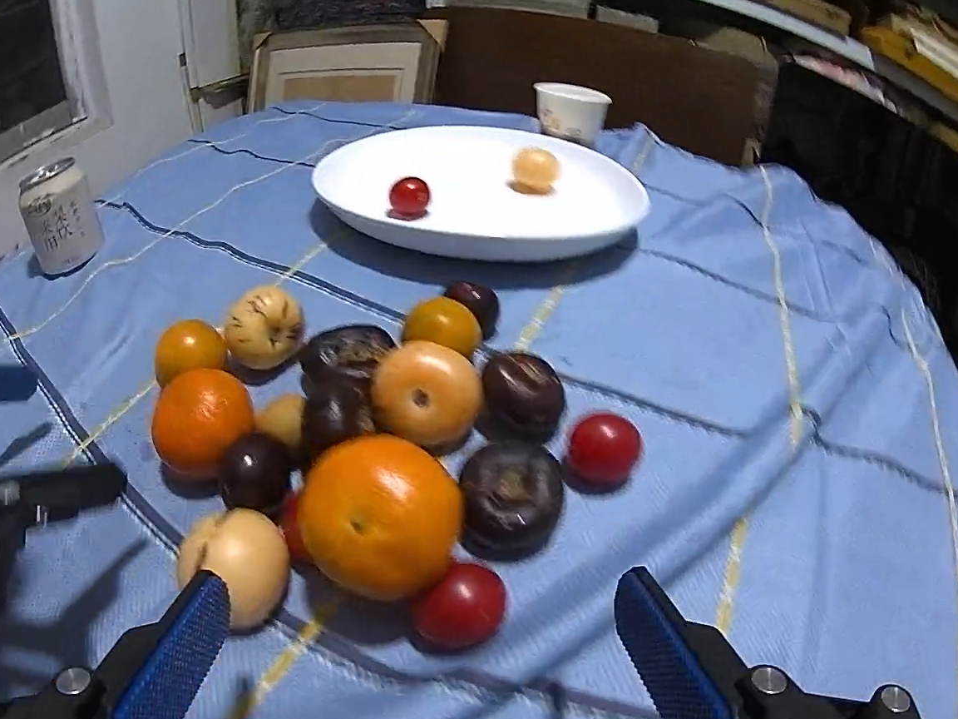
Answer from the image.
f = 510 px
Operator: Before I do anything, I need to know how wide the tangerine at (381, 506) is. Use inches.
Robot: approximately 1.8 in
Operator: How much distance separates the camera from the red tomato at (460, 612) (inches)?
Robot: approximately 5.8 in
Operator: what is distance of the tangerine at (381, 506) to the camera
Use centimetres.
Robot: approximately 13.3 cm
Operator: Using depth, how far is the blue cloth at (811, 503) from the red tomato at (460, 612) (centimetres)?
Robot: approximately 18.2 cm
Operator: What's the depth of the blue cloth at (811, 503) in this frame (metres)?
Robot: approximately 0.193 m
